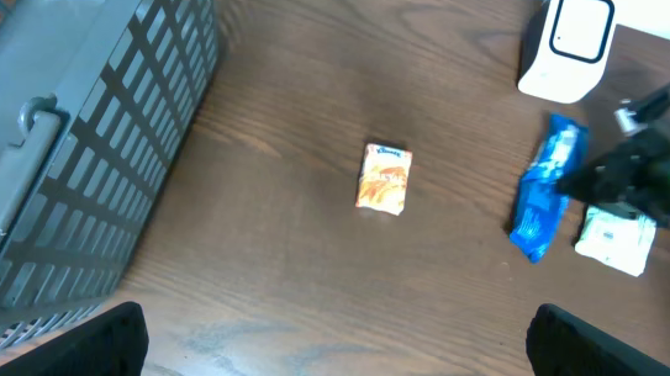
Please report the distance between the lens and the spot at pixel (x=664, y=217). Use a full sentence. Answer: The spot at pixel (x=664, y=217) has a depth from the camera of 41.3 cm.
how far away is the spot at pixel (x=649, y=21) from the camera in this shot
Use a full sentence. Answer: In camera coordinates, the spot at pixel (x=649, y=21) has a depth of 57.2 cm.
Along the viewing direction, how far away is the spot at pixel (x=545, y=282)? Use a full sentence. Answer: The spot at pixel (x=545, y=282) has a depth from the camera of 47.3 cm.
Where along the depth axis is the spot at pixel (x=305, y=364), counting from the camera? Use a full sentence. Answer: Seen from the camera, the spot at pixel (x=305, y=364) lies at a depth of 42.2 cm.
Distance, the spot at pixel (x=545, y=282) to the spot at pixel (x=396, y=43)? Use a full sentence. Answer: The distance from the spot at pixel (x=545, y=282) to the spot at pixel (x=396, y=43) is 35.4 cm.
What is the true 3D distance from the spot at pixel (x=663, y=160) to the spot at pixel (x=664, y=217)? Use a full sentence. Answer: The direct distance between the spot at pixel (x=663, y=160) and the spot at pixel (x=664, y=217) works out to 7.6 cm.
